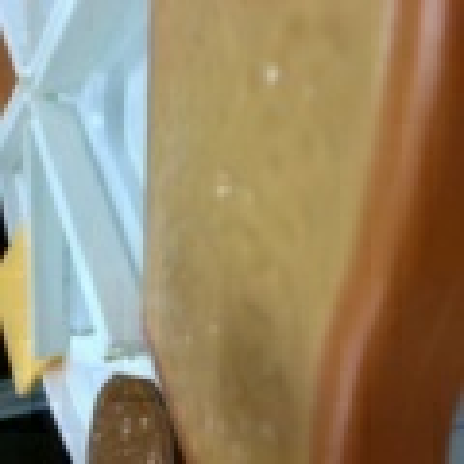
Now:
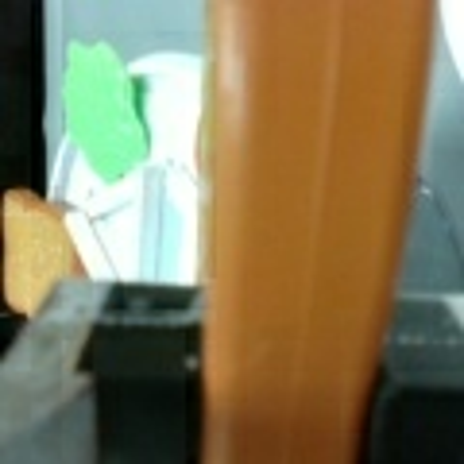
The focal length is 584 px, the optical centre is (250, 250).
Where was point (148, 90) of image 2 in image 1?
out of view
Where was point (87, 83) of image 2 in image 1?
out of view
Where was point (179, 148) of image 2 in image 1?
out of view
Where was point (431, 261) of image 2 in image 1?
out of view
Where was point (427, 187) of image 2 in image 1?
out of view
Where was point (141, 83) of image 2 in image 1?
out of view
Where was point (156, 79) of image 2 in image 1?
out of view
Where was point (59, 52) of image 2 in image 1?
out of view
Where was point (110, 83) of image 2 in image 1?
out of view
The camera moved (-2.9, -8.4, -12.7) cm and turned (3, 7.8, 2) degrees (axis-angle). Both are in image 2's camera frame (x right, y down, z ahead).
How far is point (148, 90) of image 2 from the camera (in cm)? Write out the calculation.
Match in image 1: out of view, so can't triangulate
Depth by eye: about 28.1 cm
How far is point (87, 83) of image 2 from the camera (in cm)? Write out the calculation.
Match in image 1: out of view, so can't triangulate
Depth by eye: about 30.4 cm
